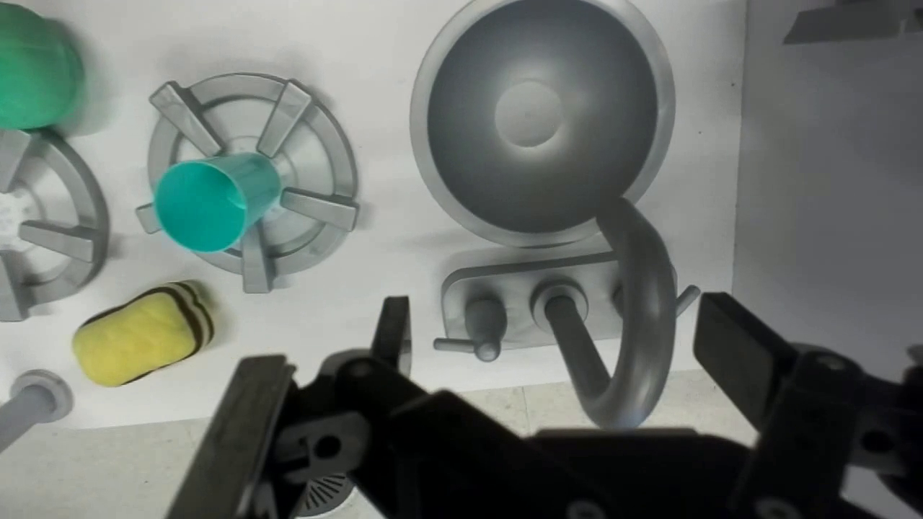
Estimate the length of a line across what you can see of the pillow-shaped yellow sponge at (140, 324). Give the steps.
Actual size ≈ 4.9 cm
Edges: (129, 300), (160, 368)
Apparent size = √((160 - 129)² + (368 - 300)²) = 75 px
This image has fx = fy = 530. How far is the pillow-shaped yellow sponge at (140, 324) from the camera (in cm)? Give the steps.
Depth = focal length × actual size / apparent size = 530 × 4.9 / 75 = 34.6 cm
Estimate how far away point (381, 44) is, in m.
0.32
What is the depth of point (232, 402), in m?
0.10
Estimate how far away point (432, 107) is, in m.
0.33
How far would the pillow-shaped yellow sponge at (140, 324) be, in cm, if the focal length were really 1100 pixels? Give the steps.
Depth = focal length × actual size / apparent size = 1100 × 4.9 / 75 = 71.9 cm
